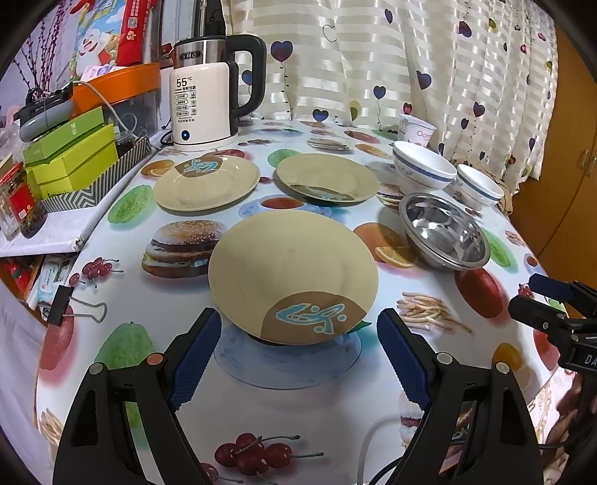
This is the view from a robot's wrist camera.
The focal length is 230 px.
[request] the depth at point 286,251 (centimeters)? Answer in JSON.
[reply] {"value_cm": 22.1}
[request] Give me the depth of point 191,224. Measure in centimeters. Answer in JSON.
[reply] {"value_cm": 24.5}
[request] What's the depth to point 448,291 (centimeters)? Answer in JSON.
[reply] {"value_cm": 20.7}
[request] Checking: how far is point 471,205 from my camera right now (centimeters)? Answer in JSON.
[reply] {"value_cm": 34.3}
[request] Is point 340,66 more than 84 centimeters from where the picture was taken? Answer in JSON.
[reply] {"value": false}
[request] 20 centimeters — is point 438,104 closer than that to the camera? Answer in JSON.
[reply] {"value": false}
